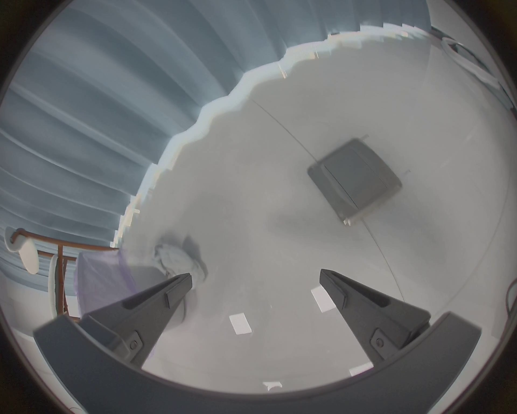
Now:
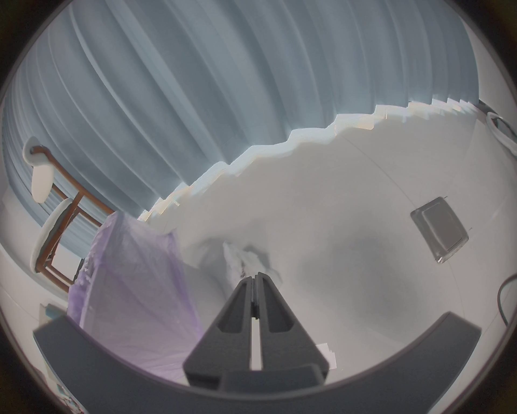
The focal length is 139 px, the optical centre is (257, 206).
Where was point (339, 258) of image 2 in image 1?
[235, 232]
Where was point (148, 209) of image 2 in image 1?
[117, 228]
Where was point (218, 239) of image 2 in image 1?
[166, 235]
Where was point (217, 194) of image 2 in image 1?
[156, 195]
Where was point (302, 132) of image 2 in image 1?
[211, 105]
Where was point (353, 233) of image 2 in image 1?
[245, 205]
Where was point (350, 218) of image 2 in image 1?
[243, 191]
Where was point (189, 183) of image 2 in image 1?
[135, 194]
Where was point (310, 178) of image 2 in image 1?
[215, 158]
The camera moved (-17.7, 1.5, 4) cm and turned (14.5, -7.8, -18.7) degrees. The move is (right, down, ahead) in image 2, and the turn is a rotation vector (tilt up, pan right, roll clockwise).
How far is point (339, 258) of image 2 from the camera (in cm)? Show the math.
Match in image 1: (235, 232)
Lens distortion: too large to triangulate
Depth by eye ≈ 21.5 cm
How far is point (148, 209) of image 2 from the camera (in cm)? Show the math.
Match in image 1: (117, 228)
Lens distortion: too large to triangulate
Depth by eye ≈ 69.3 cm
